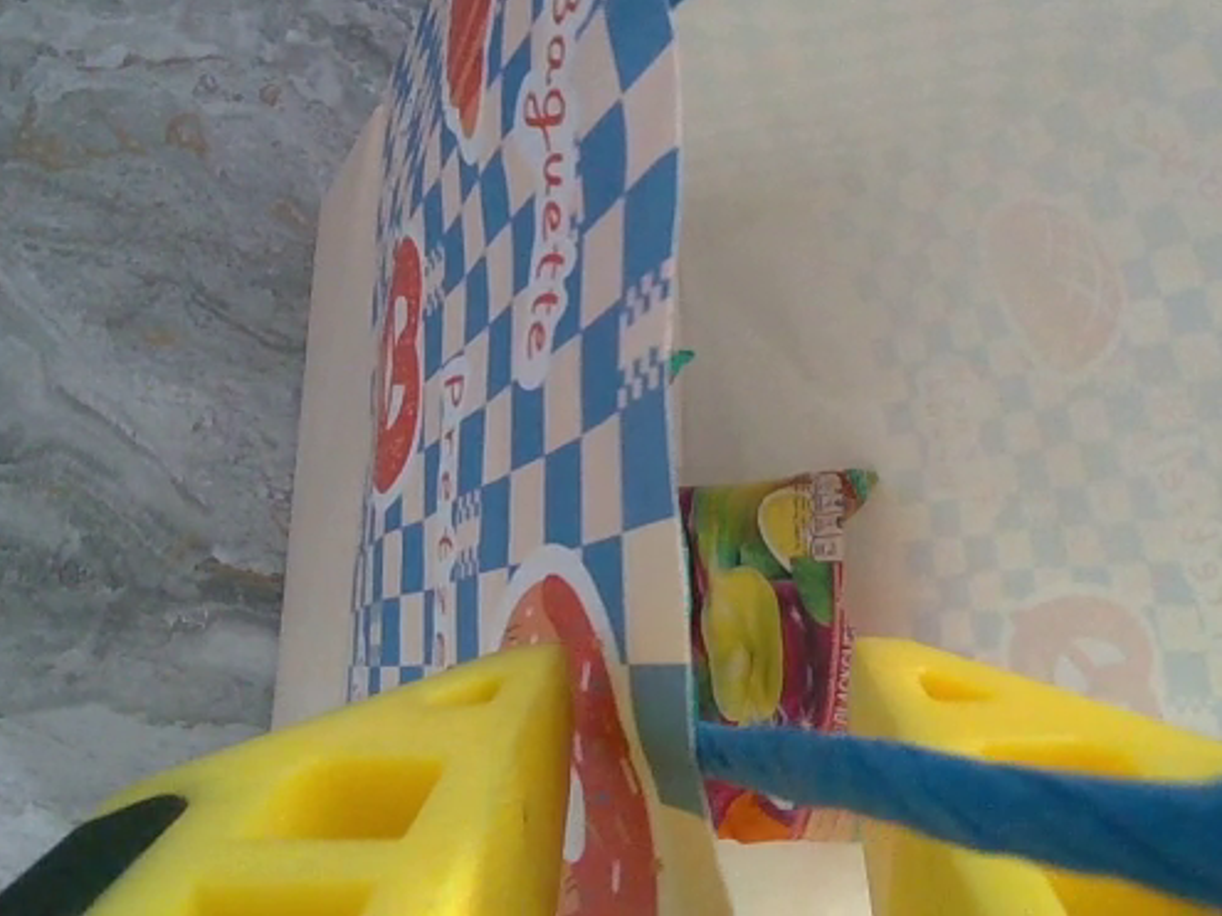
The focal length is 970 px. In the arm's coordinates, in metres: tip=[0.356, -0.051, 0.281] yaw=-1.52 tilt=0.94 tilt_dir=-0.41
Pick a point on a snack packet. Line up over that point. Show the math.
Snack packet: at (768, 628)
Spot straight below the gripper: (272, 689)
Gap right in the image ≈ 0.135 m
Gap up in the image ≈ 0.020 m
Image right, in the arm's axes = (cos(yaw), sin(yaw)) = (cos(-1.52), sin(-1.52)) = (0.051, -0.999)
Image up, in the arm's axes = (-sin(yaw), cos(yaw)) = (0.999, 0.051)
Move = gap right * image right + gap up * image up = 0.135 * (0.051, -0.999) + 0.020 * (0.999, 0.051) = (0.027, -0.134) m
New position = tip + move = (0.356, -0.051) + (0.027, -0.134) = (0.383, -0.185) m
Length of the move = sqrt(0.027^2 + (-0.134)^2) = 0.137 m
Lined up already (within 0.02 m)? 0.137 >= 0.02, so no
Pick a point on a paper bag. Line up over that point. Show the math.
Paper bag: at (1070, 216)
Spot straight below the gripper: (272, 689)
Gap right in the image ≈ 0.161 m
Gap up in the image ≈ 0.124 m
Image right, in the arm's axes = (cos(yaw), sin(yaw)) = (cos(-1.52), sin(-1.52)) = (0.051, -0.999)
Image up, in the arm's axes = (-sin(yaw), cos(yaw)) = (0.999, 0.051)
Move = gap right * image right + gap up * image up = 0.161 * (0.051, -0.999) + 0.124 * (0.999, 0.051) = (0.132, -0.155) m
New position = tip + move = (0.356, -0.051) + (0.132, -0.155) = (0.488, -0.206) m
Length of the move = sqrt(0.132^2 + (-0.155)^2) = 0.204 m
Lined up already (within 0.02 m)? 0.204 >= 0.02, so no
